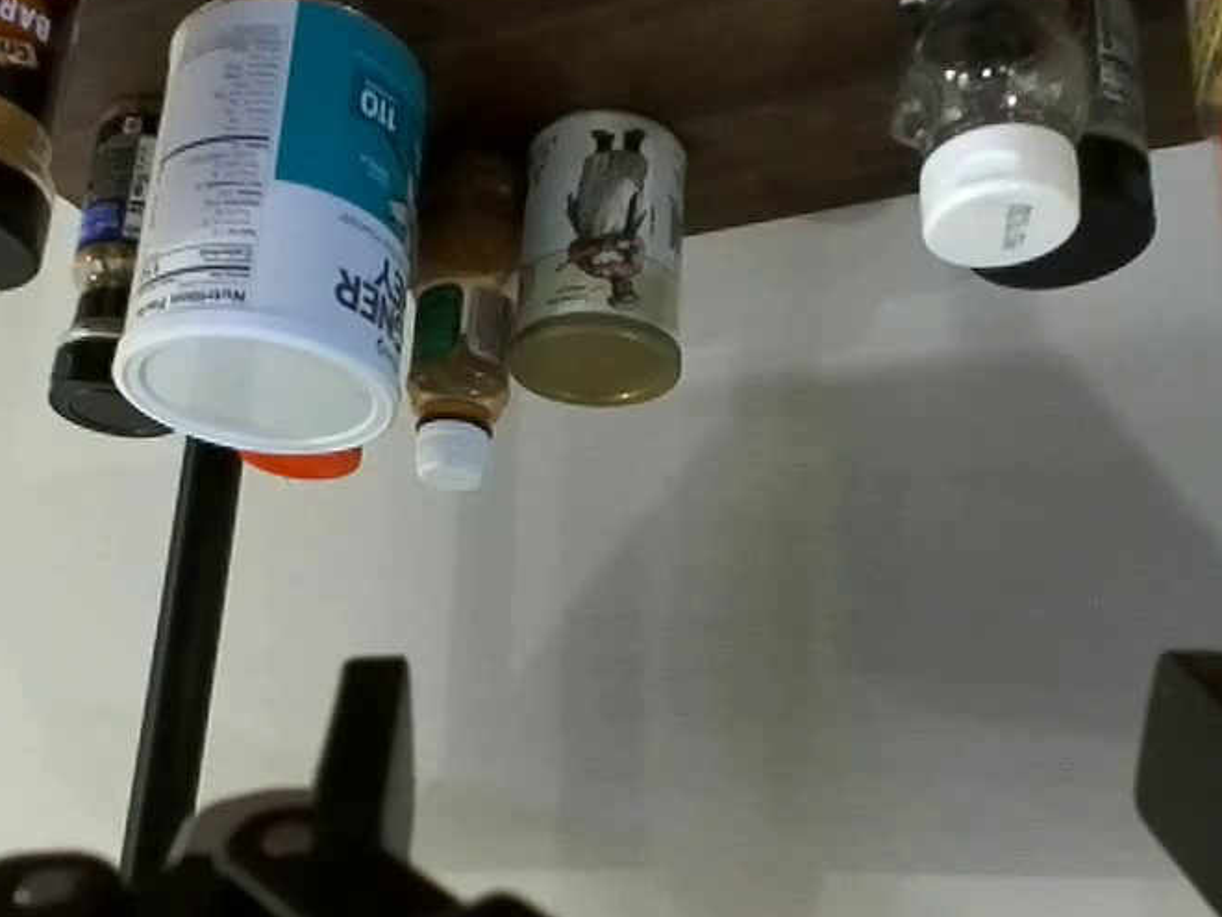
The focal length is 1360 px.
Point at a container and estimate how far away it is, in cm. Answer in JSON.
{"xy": [258, 364], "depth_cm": 47.5}
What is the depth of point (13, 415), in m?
0.935
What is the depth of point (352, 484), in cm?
79.6
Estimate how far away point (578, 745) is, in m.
0.697
